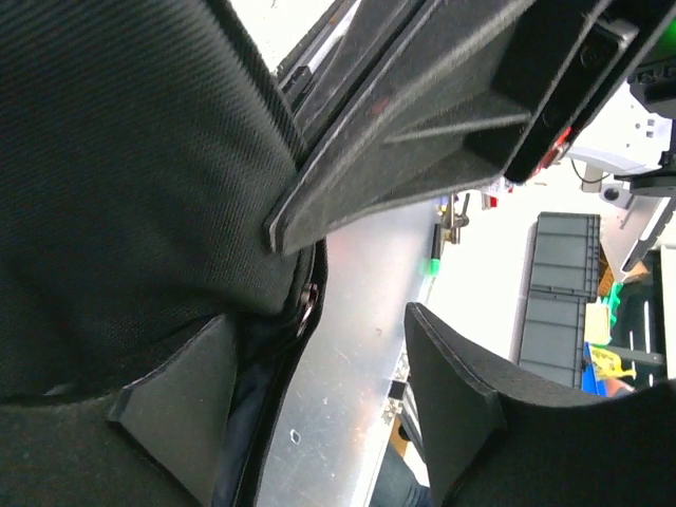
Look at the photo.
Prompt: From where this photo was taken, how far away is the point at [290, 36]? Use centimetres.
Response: 36.0cm

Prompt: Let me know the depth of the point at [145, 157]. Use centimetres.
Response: 7.7cm

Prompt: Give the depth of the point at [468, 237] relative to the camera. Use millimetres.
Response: 1146mm

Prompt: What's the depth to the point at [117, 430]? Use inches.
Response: 2.4in

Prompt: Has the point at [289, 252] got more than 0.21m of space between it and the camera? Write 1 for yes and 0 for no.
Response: 0

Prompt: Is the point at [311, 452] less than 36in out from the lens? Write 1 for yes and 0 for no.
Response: 1

